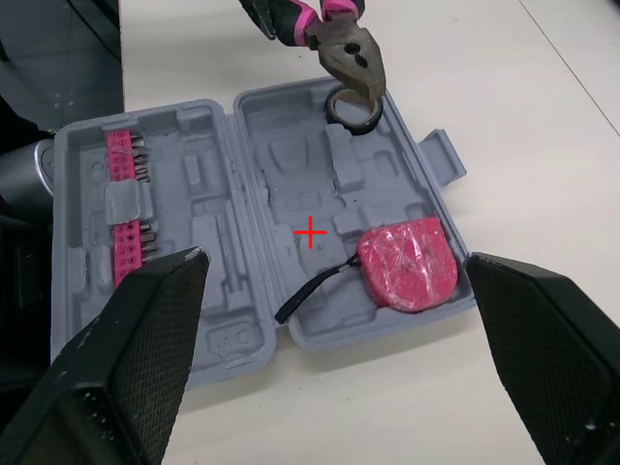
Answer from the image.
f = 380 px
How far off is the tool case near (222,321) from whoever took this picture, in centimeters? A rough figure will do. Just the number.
23
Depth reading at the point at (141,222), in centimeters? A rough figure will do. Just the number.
25
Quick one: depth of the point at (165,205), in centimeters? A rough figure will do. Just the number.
26
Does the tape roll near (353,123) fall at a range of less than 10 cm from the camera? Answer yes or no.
No.
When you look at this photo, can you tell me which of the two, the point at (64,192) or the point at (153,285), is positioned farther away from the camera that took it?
point at (64,192)
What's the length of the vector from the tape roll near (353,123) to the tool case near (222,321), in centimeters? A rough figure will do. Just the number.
17
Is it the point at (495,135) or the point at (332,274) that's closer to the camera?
point at (332,274)
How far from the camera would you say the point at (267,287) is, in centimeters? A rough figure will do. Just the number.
22
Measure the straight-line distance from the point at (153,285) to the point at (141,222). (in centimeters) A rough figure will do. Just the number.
19
